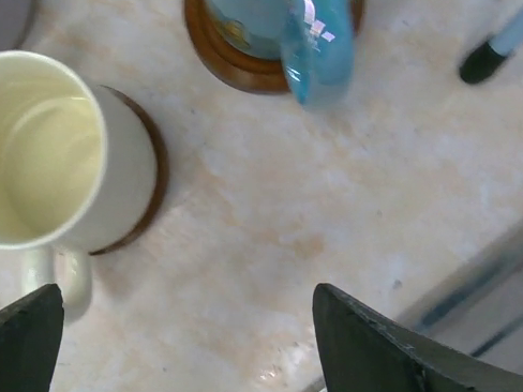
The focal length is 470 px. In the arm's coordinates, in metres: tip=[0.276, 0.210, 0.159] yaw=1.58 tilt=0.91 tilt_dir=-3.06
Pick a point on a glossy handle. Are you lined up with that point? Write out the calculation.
Glossy handle: pixel (318, 33)
Where the gripper would land if lowered vertically: (214, 269)
Gap right in the picture ≈ 0.046 m
Gap up in the picture ≈ 0.096 m
Picture right, in the arm's axes = (cos(yaw), sin(yaw)) = (cos(1.58), sin(1.58)) = (-0.009, 1.000)
Picture up, in the arm's axes = (-sin(yaw), cos(yaw)) = (-1.000, -0.009)
Move = gap right × picture right + gap up × picture up = 0.046 × (-0.009, 1.000) + 0.096 × (-1.000, -0.009) = (-0.096, 0.045) m
Target = tip + move = (0.276, 0.210) + (-0.096, 0.045) = (0.180, 0.255) m
Distance to move = √((-0.096)² + 0.045²) = 0.106 m
Lined up (within 0.02 m)? 0.106 ≥ 0.02, so no
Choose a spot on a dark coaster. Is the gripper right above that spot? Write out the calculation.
Dark coaster: pixel (164, 159)
Where the gripper would land if lowered vertically: (214, 269)
Gap right in the picture ≈ -0.030 m
Gap up in the picture ≈ 0.068 m
Picture right, in the arm's axes = (cos(yaw), sin(yaw)) = (cos(1.58), sin(1.58)) = (-0.009, 1.000)
Picture up, in the arm's axes = (-sin(yaw), cos(yaw)) = (-1.000, -0.009)
Move = gap right × picture right + gap up × picture up = -0.030 × (-0.009, 1.000) + 0.068 × (-1.000, -0.009) = (-0.068, -0.031) m
Target = tip + move = (0.276, 0.210) + (-0.068, -0.031) = (0.208, 0.179) m
Distance to move = √((-0.068)² + (-0.031)²) = 0.075 m
Lined up (within 0.02 m)? 0.075 ≥ 0.02, so no
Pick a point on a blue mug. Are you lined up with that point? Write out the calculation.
Blue mug: pixel (284, 30)
Where the gripper would land if lowered vertically: (214, 269)
Gap right in the picture ≈ 0.038 m
Gap up in the picture ≈ 0.122 m
Picture right, in the arm's axes = (cos(yaw), sin(yaw)) = (cos(1.58), sin(1.58)) = (-0.009, 1.000)
Picture up, in the arm's axes = (-sin(yaw), cos(yaw)) = (-1.000, -0.009)
Move = gap right × picture right + gap up × picture up = 0.038 × (-0.009, 1.000) + 0.122 × (-1.000, -0.009) = (-0.122, 0.037) m
Target = tip + move = (0.276, 0.210) + (-0.122, 0.037) = (0.154, 0.247) m
Distance to move = √((-0.122)² + 0.037²) = 0.127 m
Lined up (within 0.02 m)? 0.127 ≥ 0.02, so no
